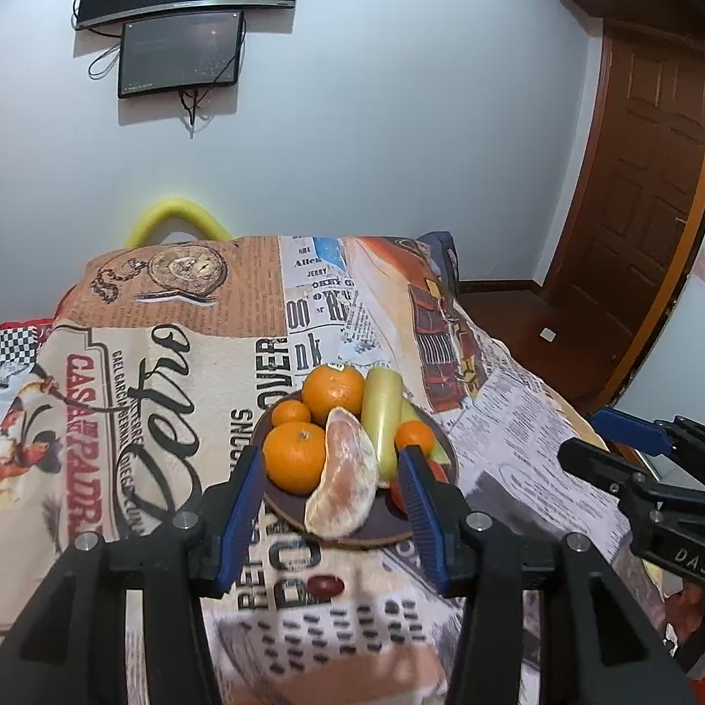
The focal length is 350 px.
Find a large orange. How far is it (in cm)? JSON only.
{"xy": [334, 385], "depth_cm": 33.1}
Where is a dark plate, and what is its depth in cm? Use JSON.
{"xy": [385, 528], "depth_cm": 25.7}
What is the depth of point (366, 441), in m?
0.275
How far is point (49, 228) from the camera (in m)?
0.883
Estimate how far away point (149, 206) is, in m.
1.023
